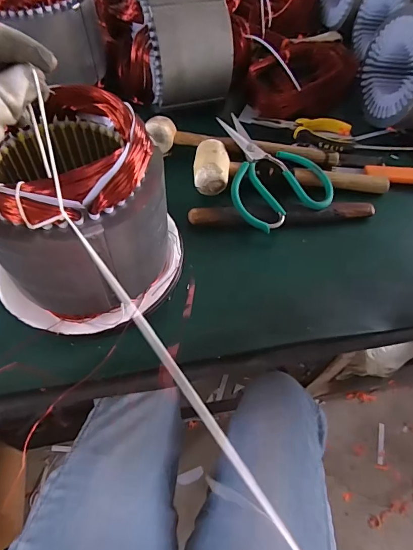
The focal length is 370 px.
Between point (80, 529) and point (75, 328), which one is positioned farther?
point (80, 529)

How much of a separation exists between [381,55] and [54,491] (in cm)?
77.7

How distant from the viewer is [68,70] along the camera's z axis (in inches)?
21.44

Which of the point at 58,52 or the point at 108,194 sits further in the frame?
the point at 58,52

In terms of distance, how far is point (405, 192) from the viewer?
52.8 cm

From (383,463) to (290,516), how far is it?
0.762 meters

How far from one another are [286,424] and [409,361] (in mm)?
869

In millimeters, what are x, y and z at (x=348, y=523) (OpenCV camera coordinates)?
(371, 649, 977)

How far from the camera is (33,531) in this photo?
443mm

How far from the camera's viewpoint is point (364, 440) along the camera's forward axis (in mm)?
1098

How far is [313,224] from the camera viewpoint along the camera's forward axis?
0.470 metres

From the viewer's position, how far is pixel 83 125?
33.2 cm

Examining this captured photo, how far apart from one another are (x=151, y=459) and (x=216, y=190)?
14.57 inches

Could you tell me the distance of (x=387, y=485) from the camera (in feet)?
3.401

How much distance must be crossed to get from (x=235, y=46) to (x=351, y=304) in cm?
38.0

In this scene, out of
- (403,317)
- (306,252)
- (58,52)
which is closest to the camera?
(403,317)

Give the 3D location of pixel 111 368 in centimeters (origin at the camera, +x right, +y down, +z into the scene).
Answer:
(-8.9, 8.8, 35.3)

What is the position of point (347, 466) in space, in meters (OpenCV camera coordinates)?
(0.400, 0.546, 1.064)

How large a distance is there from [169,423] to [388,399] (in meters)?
0.870

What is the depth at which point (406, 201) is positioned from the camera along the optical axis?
0.519 m

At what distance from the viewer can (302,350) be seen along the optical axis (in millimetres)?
403

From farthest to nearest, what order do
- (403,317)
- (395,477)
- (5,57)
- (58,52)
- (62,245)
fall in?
1. (395,477)
2. (58,52)
3. (403,317)
4. (62,245)
5. (5,57)

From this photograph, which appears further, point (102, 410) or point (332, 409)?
point (332, 409)
